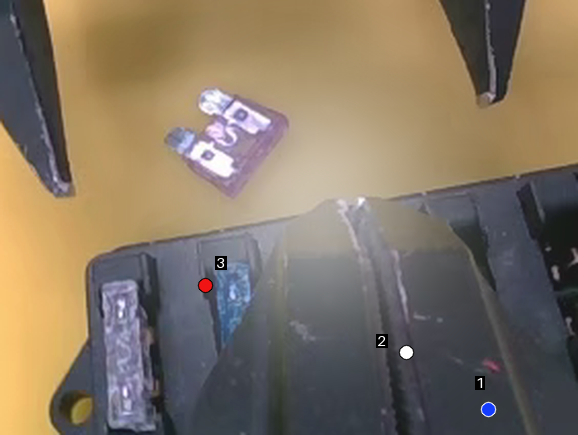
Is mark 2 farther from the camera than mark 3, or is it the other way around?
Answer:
Mark 3.
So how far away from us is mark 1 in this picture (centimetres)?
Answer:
6.4 cm.
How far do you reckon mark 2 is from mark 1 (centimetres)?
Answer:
0.8 cm.
